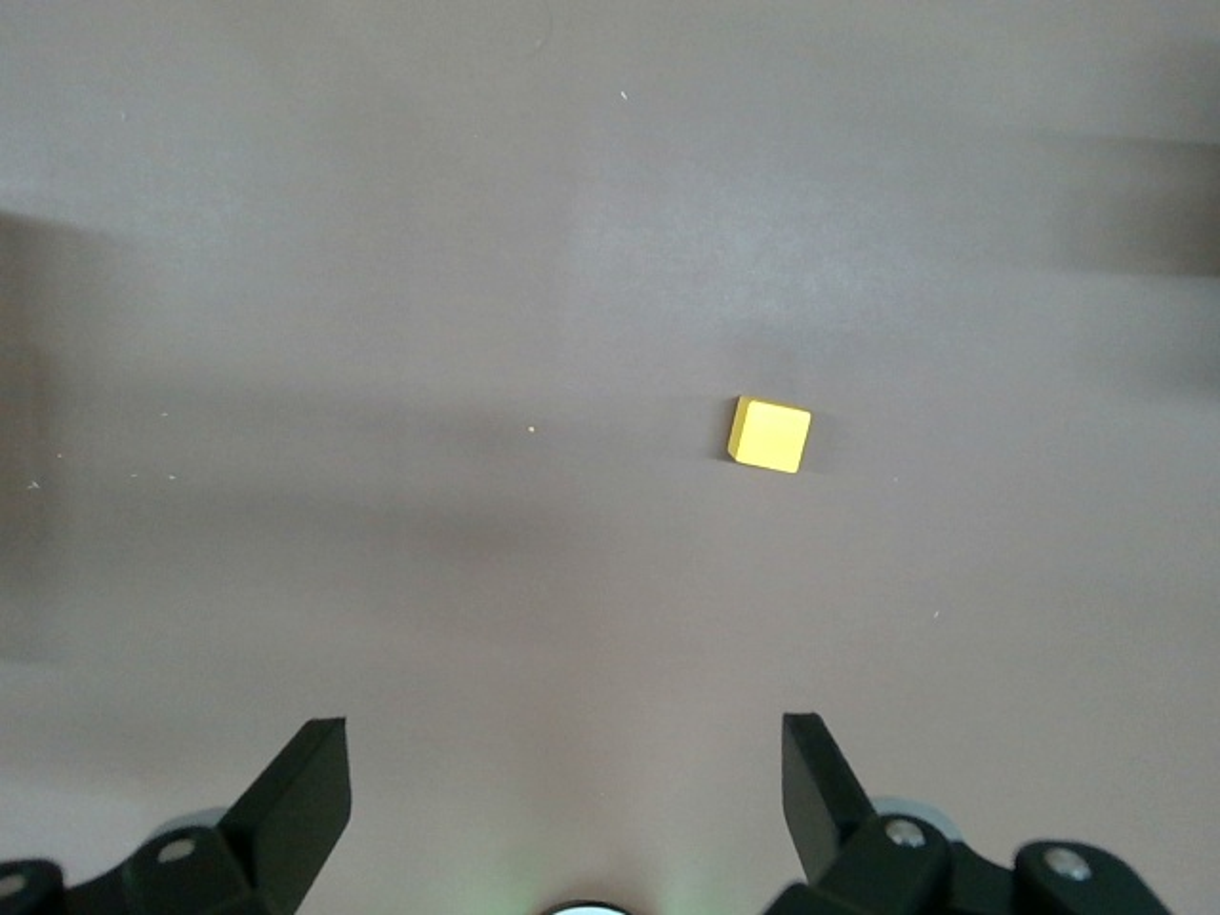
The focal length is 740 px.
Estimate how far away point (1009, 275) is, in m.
0.593
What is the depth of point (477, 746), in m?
0.680
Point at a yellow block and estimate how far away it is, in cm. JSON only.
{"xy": [769, 433], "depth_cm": 57.4}
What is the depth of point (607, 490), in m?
0.632
